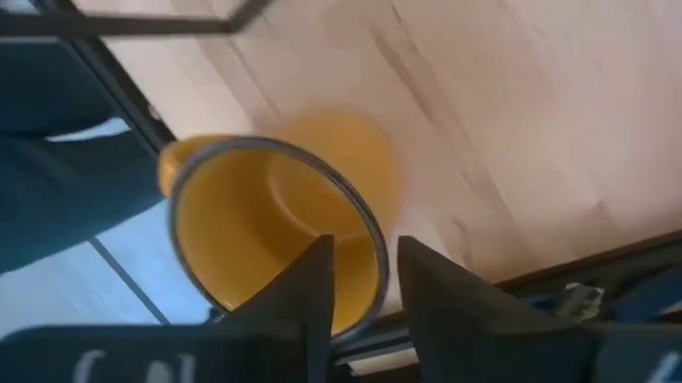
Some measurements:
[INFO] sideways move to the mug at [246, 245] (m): 0.06 to the left
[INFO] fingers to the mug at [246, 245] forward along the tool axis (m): 0.08
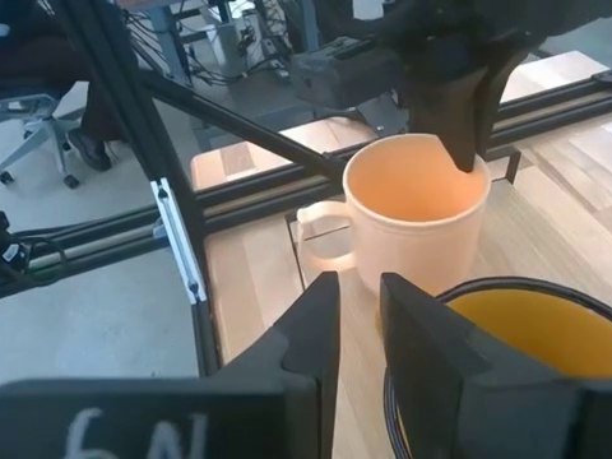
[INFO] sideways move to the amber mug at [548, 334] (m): 0.10 to the right
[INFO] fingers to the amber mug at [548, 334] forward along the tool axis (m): 0.08
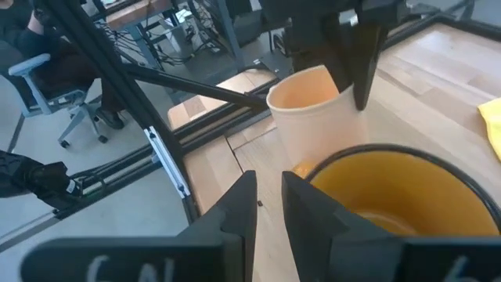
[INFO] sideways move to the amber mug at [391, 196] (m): 0.11 to the right
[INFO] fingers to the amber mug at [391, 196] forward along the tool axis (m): 0.09
